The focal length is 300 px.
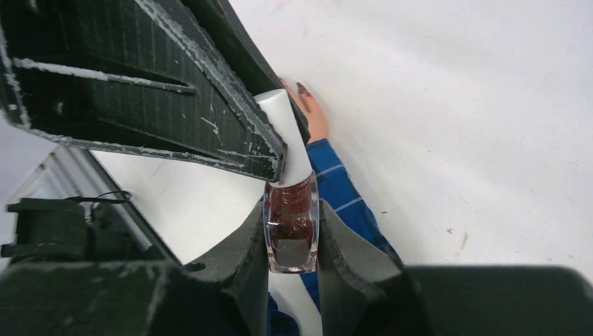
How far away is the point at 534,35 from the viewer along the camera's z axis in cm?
36.1

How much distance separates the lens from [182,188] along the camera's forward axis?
0.45m

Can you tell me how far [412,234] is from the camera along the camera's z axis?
0.32 metres

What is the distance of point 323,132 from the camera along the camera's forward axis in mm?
381

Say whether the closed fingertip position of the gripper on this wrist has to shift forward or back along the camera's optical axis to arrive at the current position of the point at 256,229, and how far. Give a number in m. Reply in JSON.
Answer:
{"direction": "back", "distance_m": 0.046}

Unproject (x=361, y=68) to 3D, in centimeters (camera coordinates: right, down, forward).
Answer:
(9.1, -14.4, 42.5)

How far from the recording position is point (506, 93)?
1.135 ft

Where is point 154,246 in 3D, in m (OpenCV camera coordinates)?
(-0.202, 0.107, 0.426)

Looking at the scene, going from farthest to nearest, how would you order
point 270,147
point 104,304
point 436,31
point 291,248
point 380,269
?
1. point 436,31
2. point 291,248
3. point 270,147
4. point 380,269
5. point 104,304

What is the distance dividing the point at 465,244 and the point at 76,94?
334 millimetres

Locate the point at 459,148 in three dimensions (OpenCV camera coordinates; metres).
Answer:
(0.184, -0.025, 0.341)

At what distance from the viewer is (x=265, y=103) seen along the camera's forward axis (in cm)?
9.7

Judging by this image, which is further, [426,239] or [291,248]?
[426,239]

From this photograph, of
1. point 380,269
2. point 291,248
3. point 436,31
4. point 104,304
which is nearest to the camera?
point 104,304

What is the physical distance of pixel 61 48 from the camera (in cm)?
9.1

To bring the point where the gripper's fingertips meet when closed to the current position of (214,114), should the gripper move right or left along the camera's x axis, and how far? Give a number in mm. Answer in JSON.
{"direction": "left", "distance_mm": 24}

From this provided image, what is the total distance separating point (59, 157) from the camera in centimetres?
57.9

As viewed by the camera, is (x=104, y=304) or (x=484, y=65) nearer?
(x=104, y=304)

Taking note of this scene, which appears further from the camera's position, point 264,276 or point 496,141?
point 496,141

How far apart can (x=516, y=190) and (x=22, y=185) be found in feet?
2.67

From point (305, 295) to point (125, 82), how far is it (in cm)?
29.9

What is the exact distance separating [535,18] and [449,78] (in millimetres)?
125

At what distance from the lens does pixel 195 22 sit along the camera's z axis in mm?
85

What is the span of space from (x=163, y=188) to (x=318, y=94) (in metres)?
0.27

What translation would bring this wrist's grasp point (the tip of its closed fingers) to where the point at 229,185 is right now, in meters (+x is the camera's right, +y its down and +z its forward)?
(-0.093, 0.004, 0.273)

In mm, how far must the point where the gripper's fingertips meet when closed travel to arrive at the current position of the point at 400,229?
218

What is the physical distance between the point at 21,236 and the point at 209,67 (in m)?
0.38
